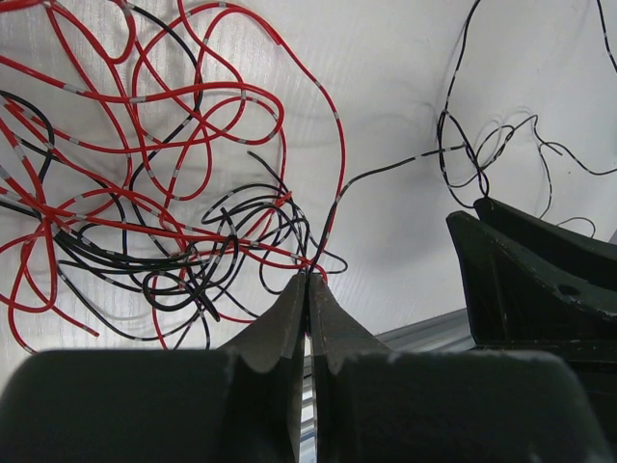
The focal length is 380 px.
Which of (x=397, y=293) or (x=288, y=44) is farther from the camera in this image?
(x=397, y=293)

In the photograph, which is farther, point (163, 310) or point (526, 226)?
point (526, 226)

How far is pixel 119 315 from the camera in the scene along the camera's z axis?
0.172 meters

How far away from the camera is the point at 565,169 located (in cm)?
35.7

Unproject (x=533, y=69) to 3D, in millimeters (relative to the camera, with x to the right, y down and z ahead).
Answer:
(163, -120, 251)

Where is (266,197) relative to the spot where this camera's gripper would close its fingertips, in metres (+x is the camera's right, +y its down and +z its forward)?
(-0.015, -0.039, 0.033)

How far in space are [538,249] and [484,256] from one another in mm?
43

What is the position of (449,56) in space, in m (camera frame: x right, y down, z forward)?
(0.084, -0.104, 0.204)

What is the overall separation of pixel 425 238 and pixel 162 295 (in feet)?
0.641

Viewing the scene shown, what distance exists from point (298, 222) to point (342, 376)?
173mm

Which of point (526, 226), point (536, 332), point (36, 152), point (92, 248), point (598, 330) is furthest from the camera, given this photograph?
point (526, 226)

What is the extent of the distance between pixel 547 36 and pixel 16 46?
29.3 cm

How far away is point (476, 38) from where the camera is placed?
0.208m

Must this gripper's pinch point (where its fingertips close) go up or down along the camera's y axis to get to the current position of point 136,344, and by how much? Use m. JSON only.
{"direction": "down", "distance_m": 0.035}

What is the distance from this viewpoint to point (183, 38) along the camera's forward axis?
0.130 meters

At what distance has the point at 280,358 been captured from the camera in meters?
0.068

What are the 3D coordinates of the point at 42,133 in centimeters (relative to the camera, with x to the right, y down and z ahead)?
(-8.5, -3.5, 12.2)

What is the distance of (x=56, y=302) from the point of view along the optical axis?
6.08 inches

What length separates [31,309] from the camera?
0.144 meters

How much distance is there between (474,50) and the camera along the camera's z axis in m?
0.212

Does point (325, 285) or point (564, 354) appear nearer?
point (325, 285)

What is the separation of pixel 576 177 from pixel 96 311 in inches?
17.69

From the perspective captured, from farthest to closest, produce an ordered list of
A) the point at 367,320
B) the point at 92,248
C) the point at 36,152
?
1. the point at 367,320
2. the point at 92,248
3. the point at 36,152

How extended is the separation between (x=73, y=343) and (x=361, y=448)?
0.179 meters

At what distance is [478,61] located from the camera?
0.715 feet

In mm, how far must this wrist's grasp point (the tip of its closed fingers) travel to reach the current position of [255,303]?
75

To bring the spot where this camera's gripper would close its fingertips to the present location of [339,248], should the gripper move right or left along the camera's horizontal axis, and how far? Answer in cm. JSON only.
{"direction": "right", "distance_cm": 2.6}
